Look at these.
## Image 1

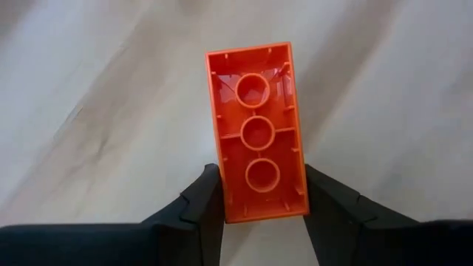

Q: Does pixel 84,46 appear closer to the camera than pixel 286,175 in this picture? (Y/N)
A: N
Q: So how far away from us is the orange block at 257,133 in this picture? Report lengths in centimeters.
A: Maybe 9.1 cm.
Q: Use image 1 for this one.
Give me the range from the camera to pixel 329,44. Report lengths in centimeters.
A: Roughly 13.9 cm.
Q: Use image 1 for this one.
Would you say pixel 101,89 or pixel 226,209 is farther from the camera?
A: Probably pixel 101,89.
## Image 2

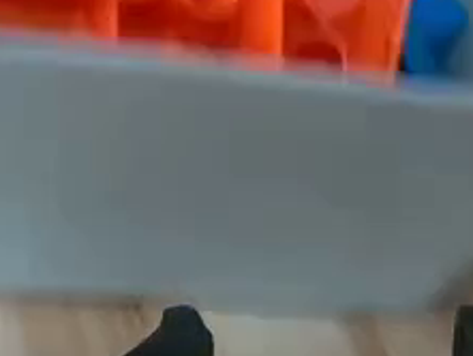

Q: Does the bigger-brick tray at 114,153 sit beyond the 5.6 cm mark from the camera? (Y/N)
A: Y
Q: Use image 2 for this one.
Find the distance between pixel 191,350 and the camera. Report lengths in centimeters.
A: Estimated at 8.7 cm.
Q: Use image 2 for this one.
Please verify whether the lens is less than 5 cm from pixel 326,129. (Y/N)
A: N
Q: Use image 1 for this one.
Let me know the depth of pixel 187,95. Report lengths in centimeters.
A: It's roughly 14.1 cm from the lens.
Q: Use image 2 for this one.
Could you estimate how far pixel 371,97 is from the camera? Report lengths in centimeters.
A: I'd estimate 9.8 cm.
